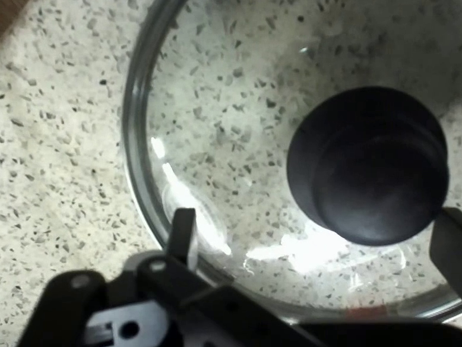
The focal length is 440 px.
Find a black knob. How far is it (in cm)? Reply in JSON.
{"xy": [375, 171], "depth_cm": 13.1}
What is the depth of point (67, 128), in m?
0.195
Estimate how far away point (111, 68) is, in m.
0.185
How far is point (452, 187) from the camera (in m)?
0.193
